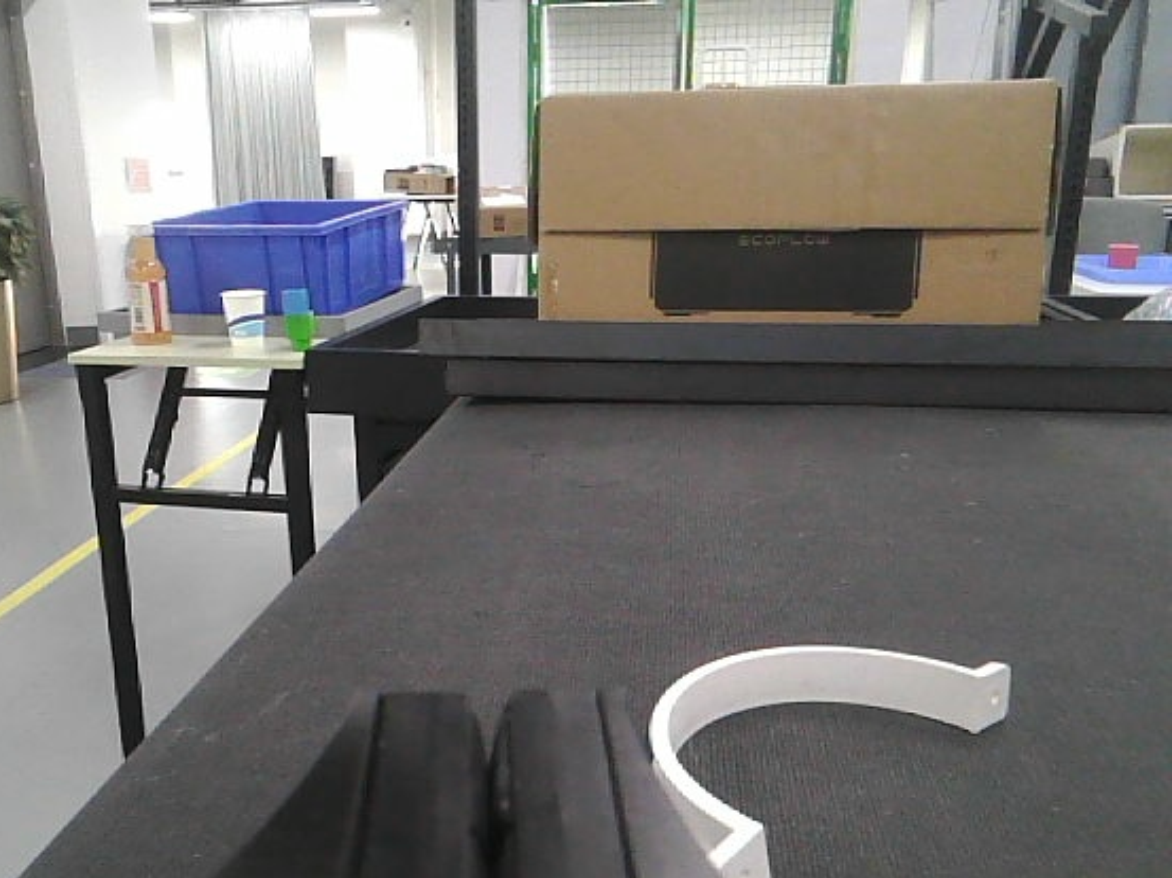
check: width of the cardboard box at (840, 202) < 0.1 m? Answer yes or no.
no

